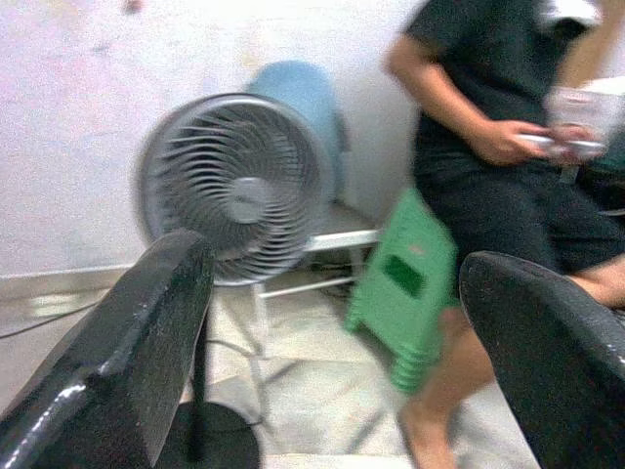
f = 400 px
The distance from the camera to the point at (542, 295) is 7.2 centimetres.
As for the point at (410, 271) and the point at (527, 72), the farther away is the point at (410, 271).
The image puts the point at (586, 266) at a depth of 88.8 centimetres.
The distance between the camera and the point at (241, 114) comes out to 50.0 centimetres.
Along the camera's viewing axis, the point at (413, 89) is 91.7 centimetres out.
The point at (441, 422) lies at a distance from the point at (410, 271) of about 38.8 centimetres.
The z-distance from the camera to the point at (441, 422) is 97.0 centimetres.
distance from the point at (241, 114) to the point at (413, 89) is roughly 55.8 centimetres
